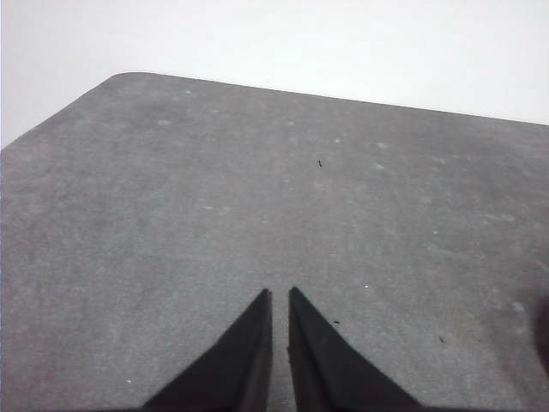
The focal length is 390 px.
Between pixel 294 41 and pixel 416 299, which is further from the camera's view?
pixel 294 41

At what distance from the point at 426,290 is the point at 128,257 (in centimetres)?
23.3

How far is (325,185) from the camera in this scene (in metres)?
0.430

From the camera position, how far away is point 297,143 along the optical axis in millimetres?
515

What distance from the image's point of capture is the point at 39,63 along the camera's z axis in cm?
67.4

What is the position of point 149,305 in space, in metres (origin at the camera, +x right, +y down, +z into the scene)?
(-0.088, 0.066, 0.262)

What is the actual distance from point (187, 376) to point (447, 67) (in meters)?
0.720

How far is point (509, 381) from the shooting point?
0.810ft

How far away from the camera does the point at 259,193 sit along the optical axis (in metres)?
0.400

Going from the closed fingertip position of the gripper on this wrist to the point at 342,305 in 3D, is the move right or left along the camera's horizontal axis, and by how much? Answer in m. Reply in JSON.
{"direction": "right", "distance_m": 0.044}

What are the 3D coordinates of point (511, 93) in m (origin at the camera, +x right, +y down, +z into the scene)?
(0.408, -0.201, 0.693)

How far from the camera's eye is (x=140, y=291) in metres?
0.271

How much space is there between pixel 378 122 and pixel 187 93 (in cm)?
31.1

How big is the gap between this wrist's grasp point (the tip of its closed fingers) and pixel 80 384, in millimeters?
156

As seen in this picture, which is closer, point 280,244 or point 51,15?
point 280,244

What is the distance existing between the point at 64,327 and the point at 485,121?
70.8 centimetres

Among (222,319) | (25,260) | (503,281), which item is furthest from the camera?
(503,281)

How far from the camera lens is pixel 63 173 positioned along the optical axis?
0.383 metres

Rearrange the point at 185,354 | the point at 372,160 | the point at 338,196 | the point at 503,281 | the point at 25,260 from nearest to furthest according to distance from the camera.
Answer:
1. the point at 185,354
2. the point at 25,260
3. the point at 503,281
4. the point at 338,196
5. the point at 372,160

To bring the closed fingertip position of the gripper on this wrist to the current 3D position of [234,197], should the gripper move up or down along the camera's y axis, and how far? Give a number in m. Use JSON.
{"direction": "up", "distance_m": 0.038}

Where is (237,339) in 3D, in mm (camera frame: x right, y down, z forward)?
(-10, 31, 90)

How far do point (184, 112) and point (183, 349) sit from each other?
396 millimetres

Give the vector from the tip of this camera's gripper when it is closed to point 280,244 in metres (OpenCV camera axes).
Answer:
(-0.002, 0.003, 0.211)

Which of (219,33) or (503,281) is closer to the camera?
(503,281)

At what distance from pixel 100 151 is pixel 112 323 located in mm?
245

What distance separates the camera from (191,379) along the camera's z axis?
0.245 ft

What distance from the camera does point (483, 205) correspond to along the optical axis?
0.437m
